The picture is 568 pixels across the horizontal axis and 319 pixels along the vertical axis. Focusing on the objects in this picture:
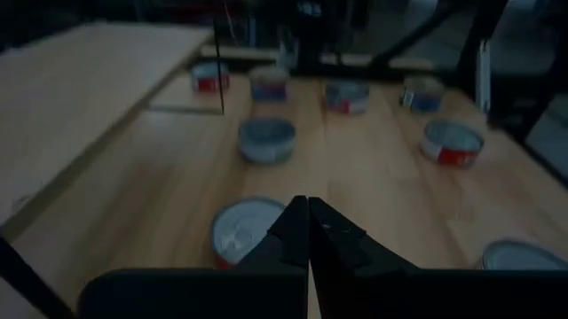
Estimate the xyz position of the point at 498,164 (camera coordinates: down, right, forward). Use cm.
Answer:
(0.3, 32.8, 44.0)

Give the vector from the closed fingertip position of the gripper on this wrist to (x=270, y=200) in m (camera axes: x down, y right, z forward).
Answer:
(0.023, -0.027, 0.203)

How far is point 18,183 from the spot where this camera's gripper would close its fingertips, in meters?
0.163

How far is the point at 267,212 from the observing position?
0.300 m

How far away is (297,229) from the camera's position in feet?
0.252

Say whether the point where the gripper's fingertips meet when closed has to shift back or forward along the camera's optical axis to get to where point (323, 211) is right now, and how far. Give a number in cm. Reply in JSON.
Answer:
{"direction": "back", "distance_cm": 1.9}

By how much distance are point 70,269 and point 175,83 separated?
1.479 feet

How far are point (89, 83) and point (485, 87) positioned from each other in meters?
0.701

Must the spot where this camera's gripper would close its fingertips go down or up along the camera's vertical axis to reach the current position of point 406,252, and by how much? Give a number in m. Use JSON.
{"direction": "down", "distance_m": 0.077}

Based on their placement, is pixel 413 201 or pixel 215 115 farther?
pixel 215 115

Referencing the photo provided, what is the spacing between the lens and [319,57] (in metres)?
0.677

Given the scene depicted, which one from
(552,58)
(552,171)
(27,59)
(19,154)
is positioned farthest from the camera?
(552,58)

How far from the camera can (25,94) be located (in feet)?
0.814

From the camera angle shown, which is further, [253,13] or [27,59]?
[253,13]

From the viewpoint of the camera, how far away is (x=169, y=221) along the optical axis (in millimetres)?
323

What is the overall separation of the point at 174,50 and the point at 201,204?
0.635 ft

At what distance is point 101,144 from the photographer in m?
0.197

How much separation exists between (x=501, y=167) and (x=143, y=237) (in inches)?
19.81

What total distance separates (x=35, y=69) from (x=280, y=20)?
1.116 feet

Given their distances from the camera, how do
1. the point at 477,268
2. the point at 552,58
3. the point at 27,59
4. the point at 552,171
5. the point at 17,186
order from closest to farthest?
the point at 17,186
the point at 477,268
the point at 27,59
the point at 552,171
the point at 552,58

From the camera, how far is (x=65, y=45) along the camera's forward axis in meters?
0.362

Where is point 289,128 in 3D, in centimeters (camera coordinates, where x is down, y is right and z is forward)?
(-5.0, 0.6, 43.2)

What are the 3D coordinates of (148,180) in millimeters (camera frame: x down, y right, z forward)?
(24, -180, 376)

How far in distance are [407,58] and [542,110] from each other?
1.124 ft

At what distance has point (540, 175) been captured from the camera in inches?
16.70

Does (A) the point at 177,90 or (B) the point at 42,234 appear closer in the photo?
(B) the point at 42,234

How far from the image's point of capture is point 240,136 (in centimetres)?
41.2
